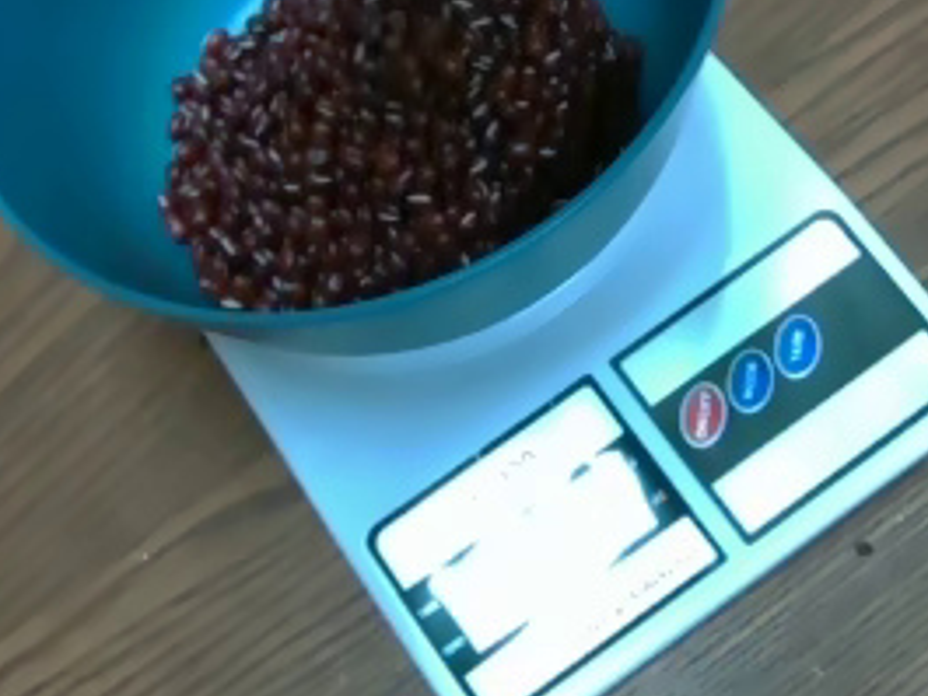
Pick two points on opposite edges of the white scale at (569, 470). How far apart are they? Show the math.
Physical size ~ 15.2 cm
Edge pixels: (347, 558), (869, 224)
Size in the image = sqrt((869 - 347)**2 + (558 - 224)**2) = 620 px
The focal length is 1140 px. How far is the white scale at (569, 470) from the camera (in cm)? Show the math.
Depth = focal length * physical size / size in the image = 1140 * 15.2 / 620 = 27.9 cm
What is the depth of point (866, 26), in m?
0.323
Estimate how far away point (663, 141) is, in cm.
22.1
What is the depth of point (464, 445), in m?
0.279
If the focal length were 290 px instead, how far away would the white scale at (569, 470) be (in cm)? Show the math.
Depth = focal length * physical size / size in the image = 290 * 15.2 / 620 = 7.1 cm
